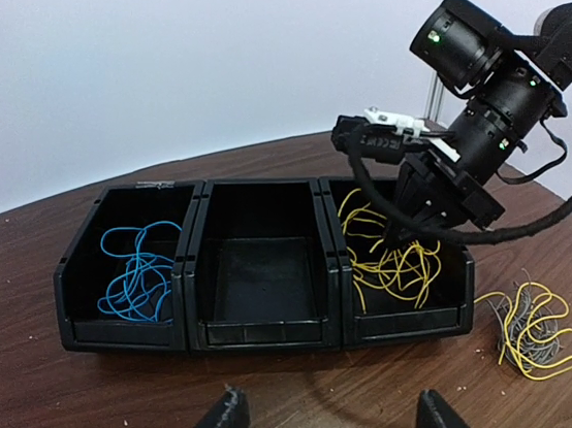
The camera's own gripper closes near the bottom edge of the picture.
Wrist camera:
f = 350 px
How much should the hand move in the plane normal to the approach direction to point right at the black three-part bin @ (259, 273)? Left 77 millimeters, then down 105 millimeters
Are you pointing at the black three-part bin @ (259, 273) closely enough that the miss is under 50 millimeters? No
